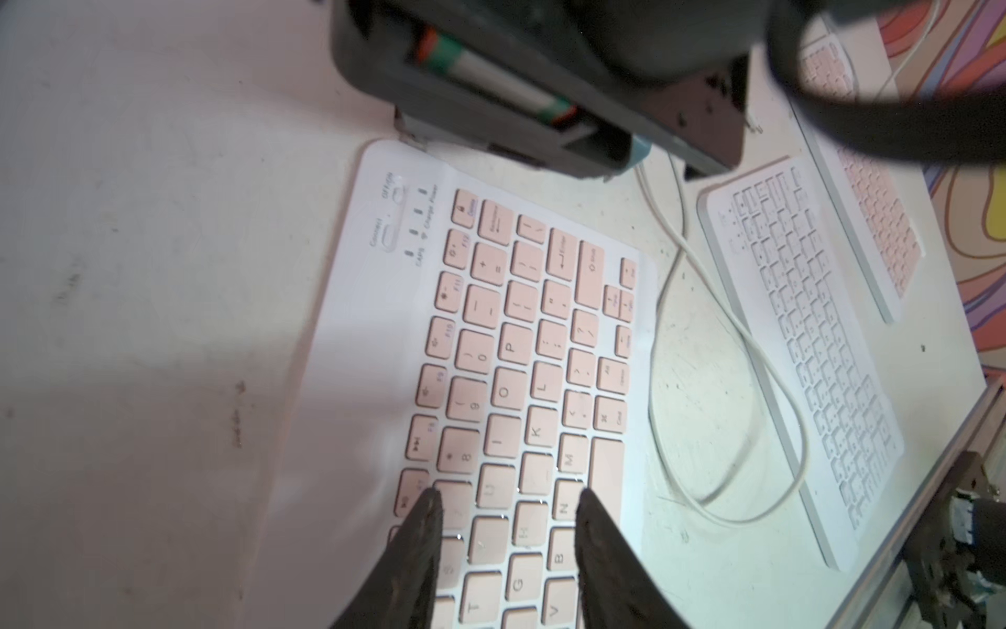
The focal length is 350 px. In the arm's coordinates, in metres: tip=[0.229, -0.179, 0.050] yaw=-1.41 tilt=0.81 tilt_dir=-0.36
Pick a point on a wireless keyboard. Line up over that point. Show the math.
Wireless keyboard: at (857, 177)
Where the gripper would land: (457, 478)
Error right in the picture ≈ 0.388 m
Error up in the picture ≈ 0.213 m
Picture right, in the arm's axes = (cos(yaw), sin(yaw)) = (cos(-1.41), sin(-1.41)) = (0.160, -0.987)
Picture up, in the arm's axes = (-sin(yaw), cos(yaw)) = (0.987, 0.160)
Move = error right × picture right + error up × picture up = 0.388 × (0.160, -0.987) + 0.213 × (0.987, 0.160) = (0.272, -0.349) m
New position = tip + move = (0.229, -0.179) + (0.272, -0.349) = (0.501, -0.528) m
Length of the move = √(0.272² + (-0.349)²) = 0.442 m
Lined up already (within 0.02 m)? 0.442 ≥ 0.02, so no
